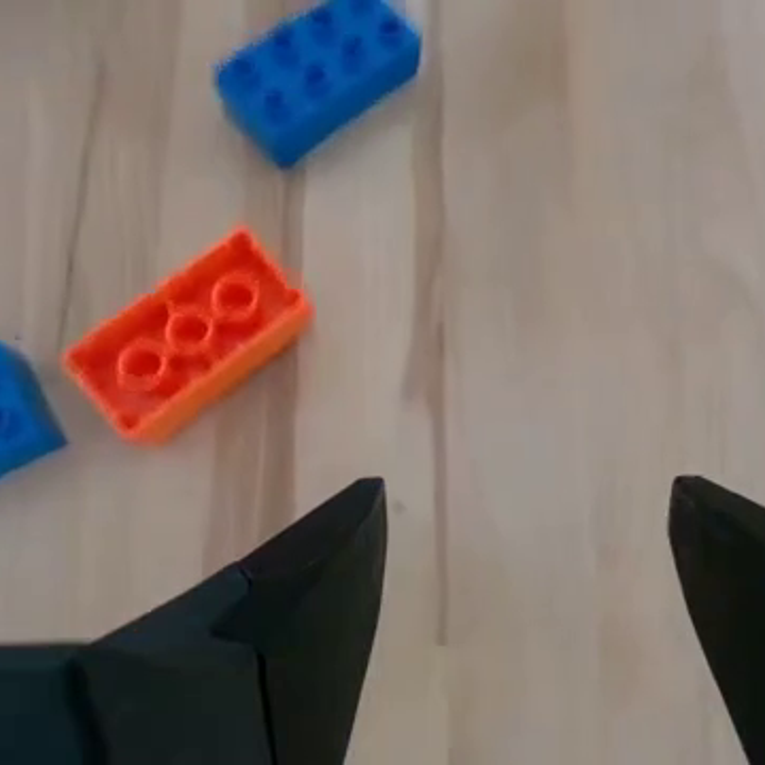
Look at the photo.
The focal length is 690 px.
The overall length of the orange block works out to 64 mm.
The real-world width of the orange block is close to 35 mm.
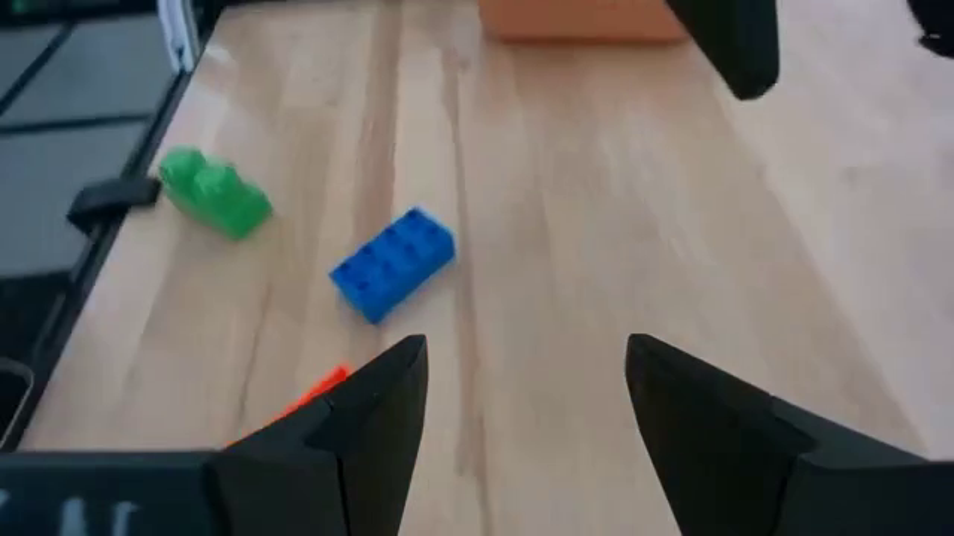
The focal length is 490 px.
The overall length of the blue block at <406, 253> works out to 64 mm.
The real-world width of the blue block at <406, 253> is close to 35 mm.
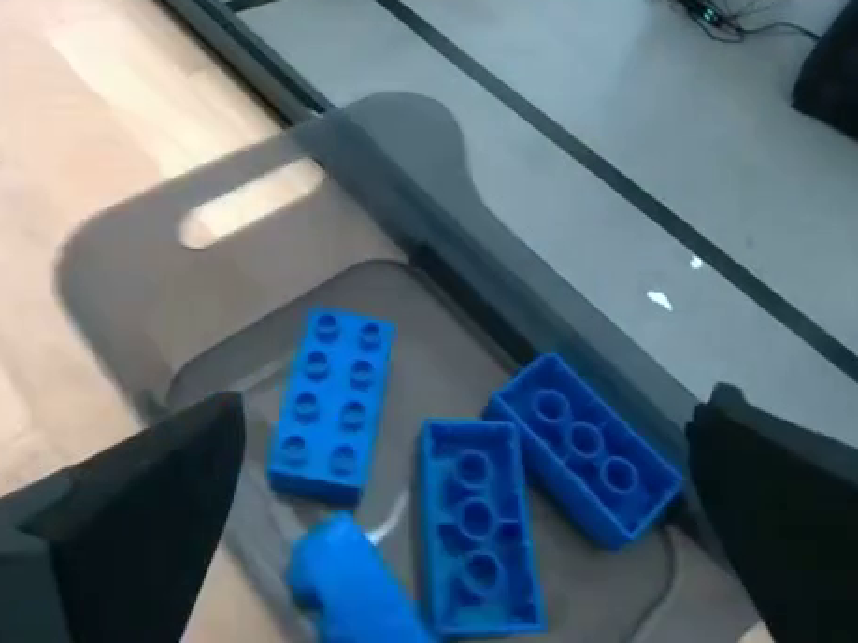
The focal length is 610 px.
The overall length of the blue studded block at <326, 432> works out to 63 mm.
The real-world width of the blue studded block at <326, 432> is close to 32 mm.
